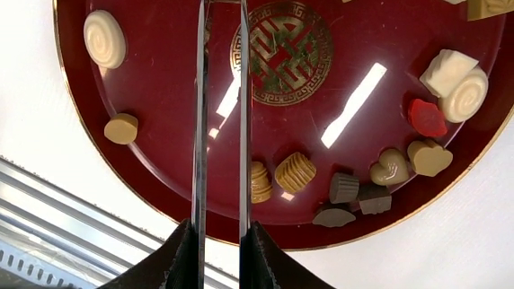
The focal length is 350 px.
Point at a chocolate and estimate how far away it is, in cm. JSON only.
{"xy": [375, 198], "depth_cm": 26.2}
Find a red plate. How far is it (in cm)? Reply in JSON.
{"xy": [394, 28], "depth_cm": 22.5}
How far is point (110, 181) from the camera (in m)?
0.310
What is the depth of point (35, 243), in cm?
35.3
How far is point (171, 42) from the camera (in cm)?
24.6
